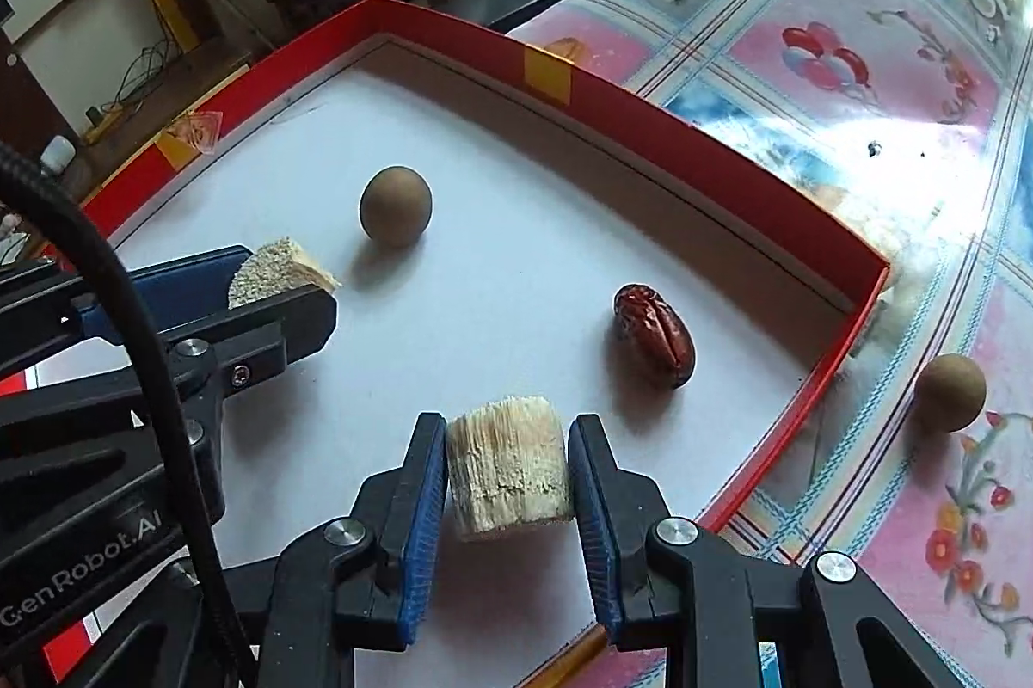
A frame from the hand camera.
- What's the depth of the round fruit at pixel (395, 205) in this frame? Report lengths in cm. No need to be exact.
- 16 centimeters
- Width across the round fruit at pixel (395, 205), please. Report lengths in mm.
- 24 millimeters
